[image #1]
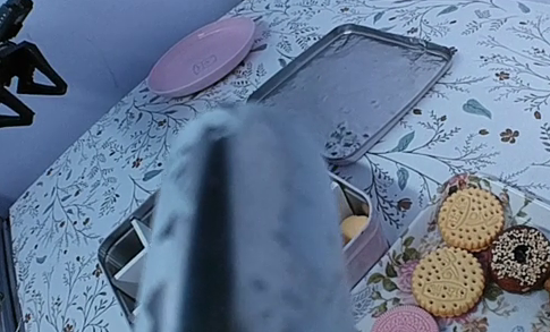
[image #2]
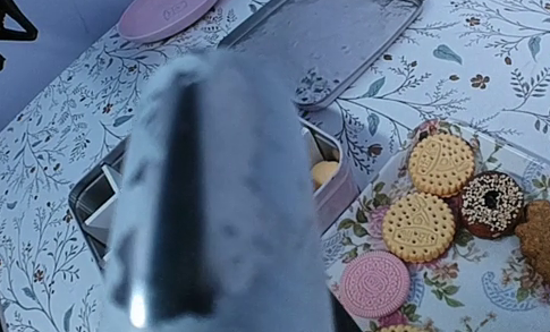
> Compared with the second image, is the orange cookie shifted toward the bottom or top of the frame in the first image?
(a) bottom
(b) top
(a) bottom
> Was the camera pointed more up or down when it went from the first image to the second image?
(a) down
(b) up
(a) down
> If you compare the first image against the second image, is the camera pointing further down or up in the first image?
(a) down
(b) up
(b) up
